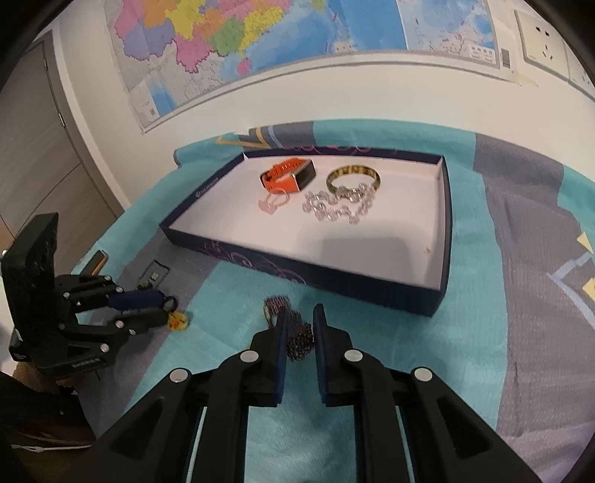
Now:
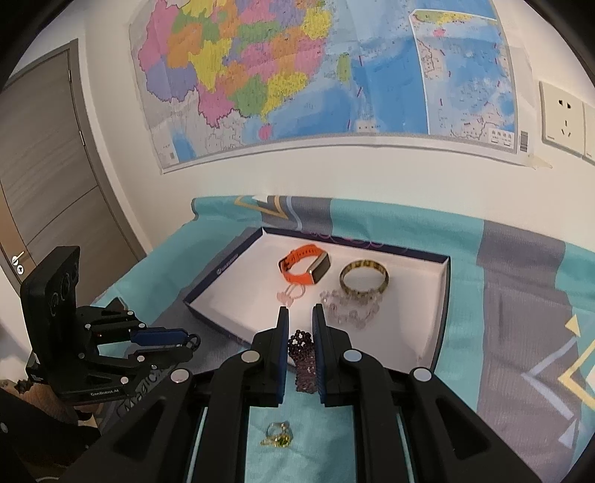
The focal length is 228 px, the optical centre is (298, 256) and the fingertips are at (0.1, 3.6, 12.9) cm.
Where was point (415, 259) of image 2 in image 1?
[407, 161]
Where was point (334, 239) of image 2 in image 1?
[318, 150]
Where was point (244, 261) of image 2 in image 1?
[225, 184]
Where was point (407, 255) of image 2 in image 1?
[398, 157]
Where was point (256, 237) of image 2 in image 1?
[237, 162]
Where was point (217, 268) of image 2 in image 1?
[195, 192]
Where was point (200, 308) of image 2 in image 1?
[180, 229]
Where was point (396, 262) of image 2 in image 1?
[387, 165]
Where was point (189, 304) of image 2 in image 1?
[167, 227]
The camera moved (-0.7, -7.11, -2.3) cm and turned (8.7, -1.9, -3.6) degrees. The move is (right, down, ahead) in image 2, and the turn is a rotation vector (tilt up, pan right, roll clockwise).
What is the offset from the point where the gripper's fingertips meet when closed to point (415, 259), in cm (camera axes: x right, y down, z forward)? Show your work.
In image 1: (407, 161)
Lens distortion: too large to triangulate
Depth by eye ~ 26.3 cm
Right of the camera ~ 14.8 cm
Down from the camera ~ 0.3 cm
From the fingertips = (right, down, depth) - fingertips = (14.8, 0.3, 26.3) - (0.1, 3.6, 12.9) = (14.7, -3.3, 13.4) cm
Between the fingers? no
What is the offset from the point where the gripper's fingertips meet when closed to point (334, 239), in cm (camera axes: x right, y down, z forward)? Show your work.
In image 1: (318, 150)
Lens distortion: too large to triangulate
Depth by eye ~ 31.8 cm
Right of the camera = (x - centre x) * depth / focal length = (334 - 298) * 31.8 / 228 = 5.0 cm
Down from the camera = (y - centre y) * depth / focal length = (239 - 256) * 31.8 / 228 = -2.4 cm
From the fingertips = (right, down, depth) - fingertips = (5.0, -2.4, 31.8) - (0.1, 3.6, 12.9) = (4.9, -6.0, 18.9) cm
Between the fingers? no
